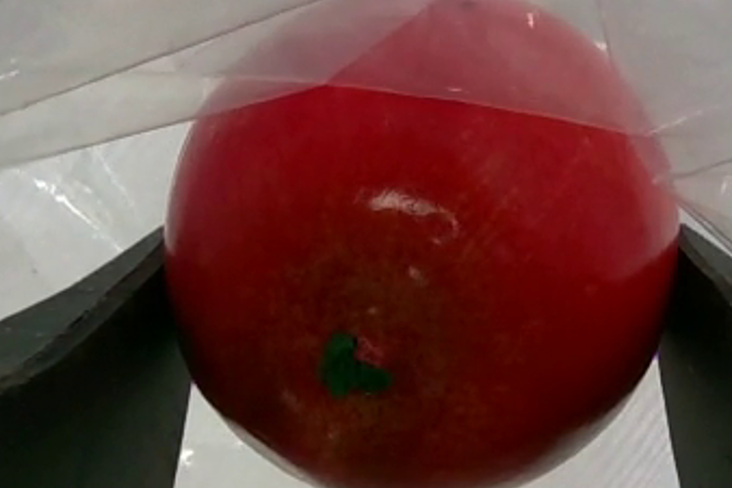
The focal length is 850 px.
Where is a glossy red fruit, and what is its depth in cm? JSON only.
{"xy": [421, 278], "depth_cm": 10.0}
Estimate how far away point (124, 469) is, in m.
0.10
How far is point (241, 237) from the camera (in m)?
0.10
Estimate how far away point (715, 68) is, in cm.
25.9
